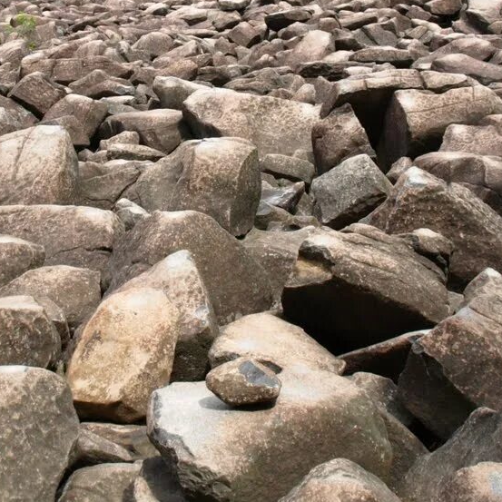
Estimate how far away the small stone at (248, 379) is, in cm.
277.9
